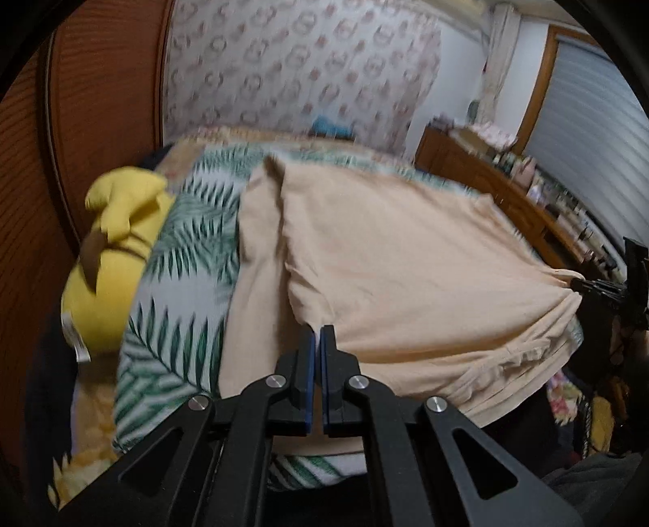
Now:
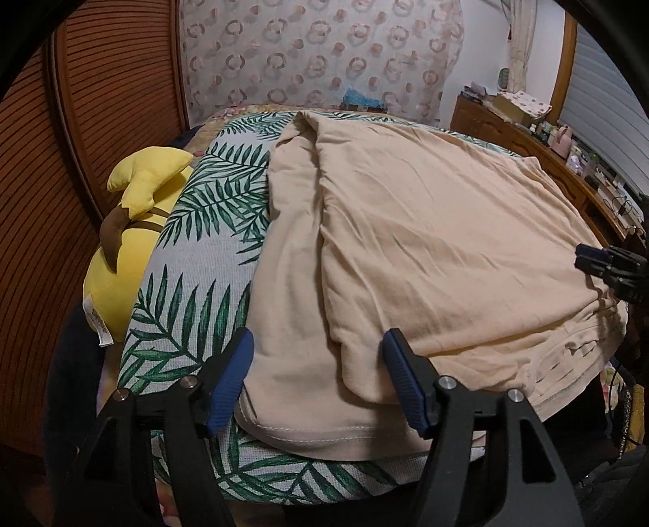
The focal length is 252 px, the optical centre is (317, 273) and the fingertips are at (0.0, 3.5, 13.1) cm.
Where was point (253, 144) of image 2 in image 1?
[225, 183]
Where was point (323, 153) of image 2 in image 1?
[287, 201]
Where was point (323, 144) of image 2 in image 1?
[287, 192]
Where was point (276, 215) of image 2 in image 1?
[244, 259]
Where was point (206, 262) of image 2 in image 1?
[186, 297]
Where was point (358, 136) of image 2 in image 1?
[319, 183]
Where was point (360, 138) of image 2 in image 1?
[321, 185]
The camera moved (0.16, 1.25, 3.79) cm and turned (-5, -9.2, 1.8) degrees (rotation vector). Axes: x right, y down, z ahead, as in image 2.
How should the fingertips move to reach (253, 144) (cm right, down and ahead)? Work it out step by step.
Same point in image 1: (225, 183)
Lens distortion: too large to triangulate
Depth by eye ≈ 26.5 cm
Right of the camera ≈ -7.7 cm
Down from the camera ≈ -15.3 cm
From the fingertips = (right, down, depth) - fingertips = (-7.7, -15.3, 26.5) - (0.0, 3.5, 13.1) = (-7.7, -18.8, 13.4) cm
Between the fingers? no
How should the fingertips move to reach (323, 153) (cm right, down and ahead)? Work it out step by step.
Same point in image 1: (287, 201)
Lens distortion: too large to triangulate
Depth by eye ≈ 21.2 cm
Right of the camera ≈ 0.6 cm
Down from the camera ≈ -11.0 cm
From the fingertips = (right, down, depth) - fingertips = (0.6, -11.0, 21.2) - (0.0, 3.5, 13.1) = (0.6, -14.5, 8.1) cm
Between the fingers? no
